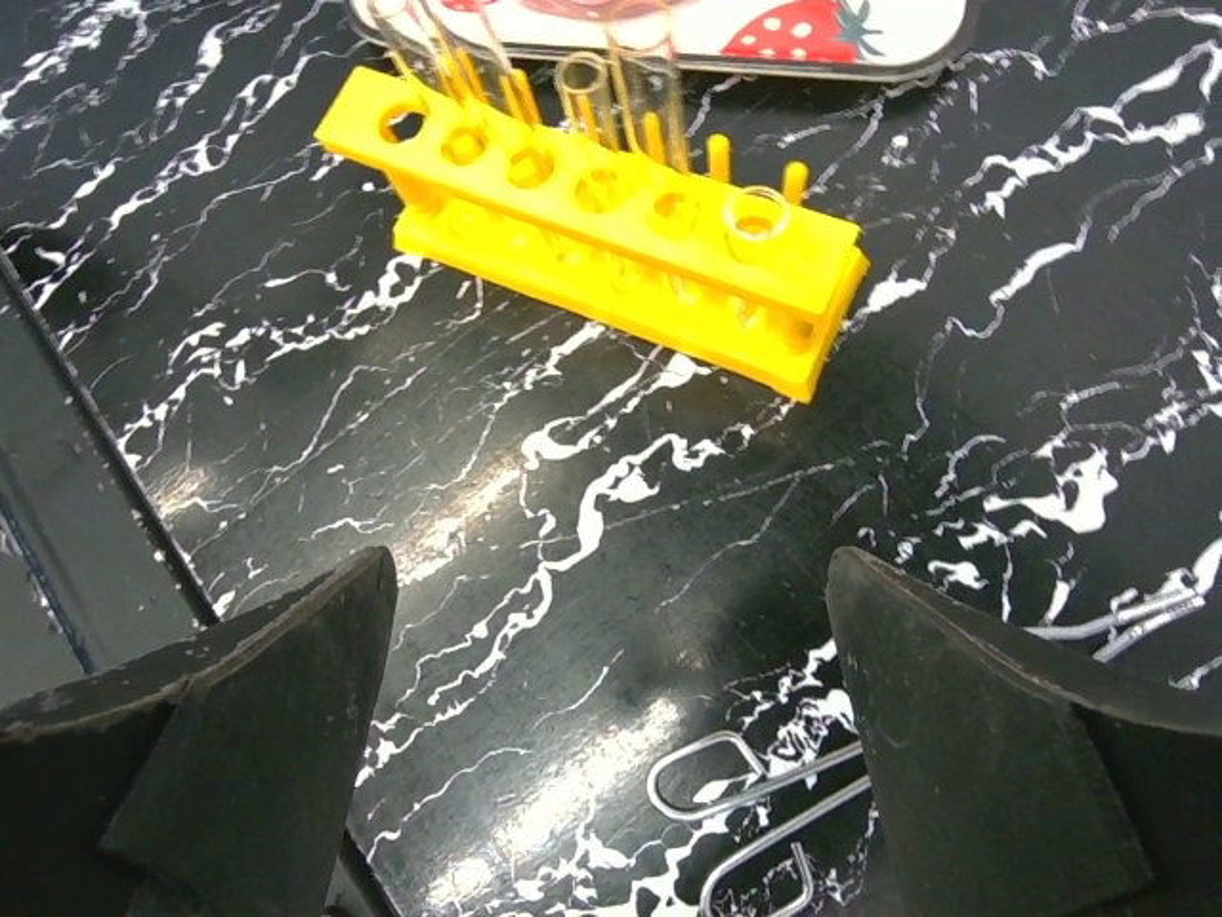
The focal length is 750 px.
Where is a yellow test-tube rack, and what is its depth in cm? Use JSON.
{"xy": [736, 277], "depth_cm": 27.7}
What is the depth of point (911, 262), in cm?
36.3
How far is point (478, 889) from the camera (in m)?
0.324
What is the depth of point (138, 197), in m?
0.444
